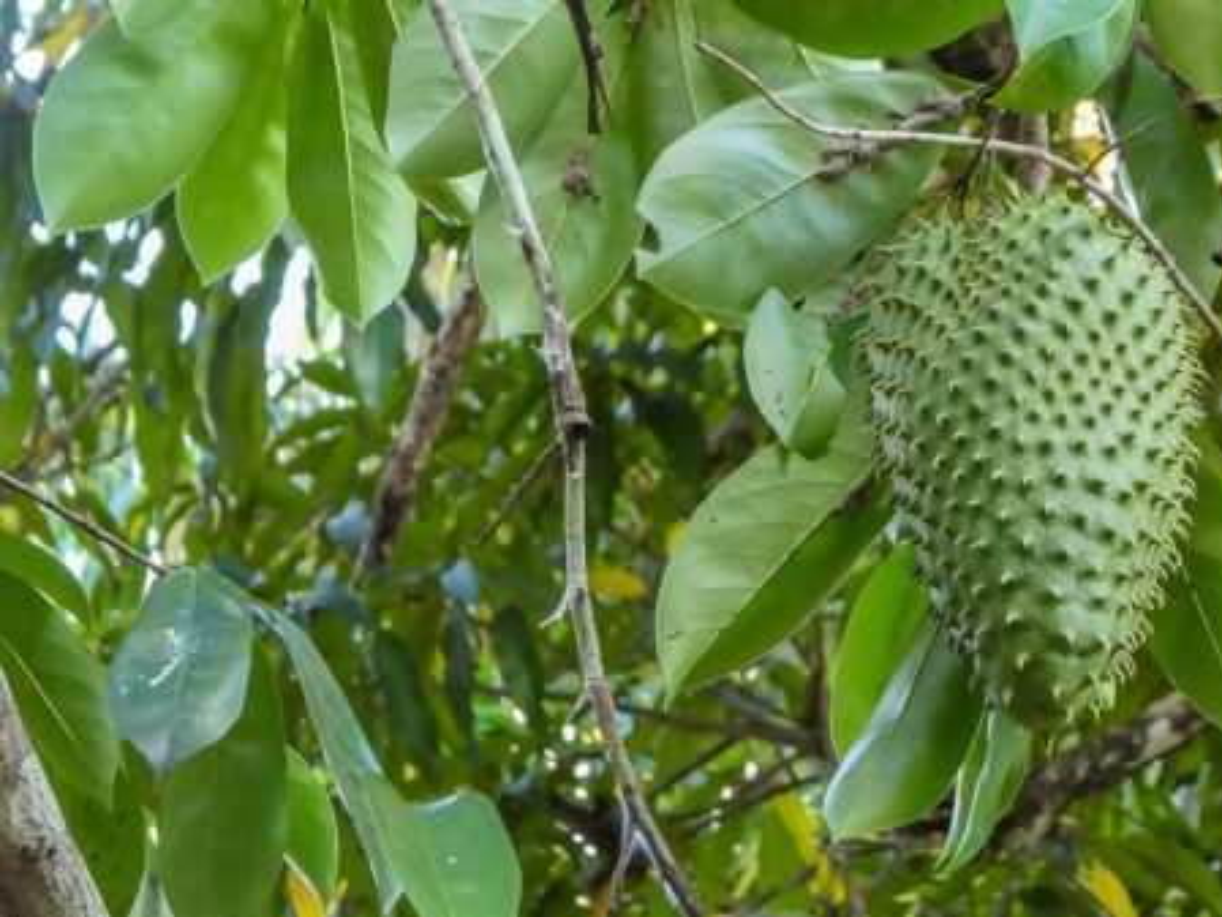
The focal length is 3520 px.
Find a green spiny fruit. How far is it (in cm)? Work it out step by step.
Pixel: (1038, 442)
Endpoints: (1011, 208), (1065, 725)
Size in pixels = sqrt((1065 - 1011)^2 + (725 - 208)^2) = 520 px
True size ≈ 19.3 cm
Depth = focal length * true size / size in pixels = 3520 * 19.3 / 520 = 130.6 cm
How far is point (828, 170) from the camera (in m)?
1.37
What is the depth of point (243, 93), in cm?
154.1
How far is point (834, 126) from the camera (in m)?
1.39
